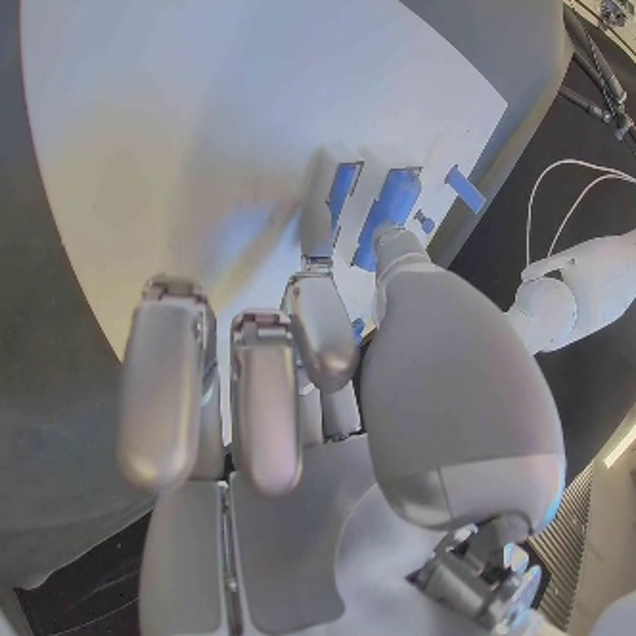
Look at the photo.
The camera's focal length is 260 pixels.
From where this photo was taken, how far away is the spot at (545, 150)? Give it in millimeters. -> 441mm
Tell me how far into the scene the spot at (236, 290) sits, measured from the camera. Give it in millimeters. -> 145mm
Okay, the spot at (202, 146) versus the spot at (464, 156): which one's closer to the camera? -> the spot at (202, 146)
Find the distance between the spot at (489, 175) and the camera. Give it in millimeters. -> 364mm
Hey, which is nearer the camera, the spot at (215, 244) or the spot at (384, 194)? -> the spot at (215, 244)
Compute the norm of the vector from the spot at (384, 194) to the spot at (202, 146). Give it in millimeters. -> 98mm
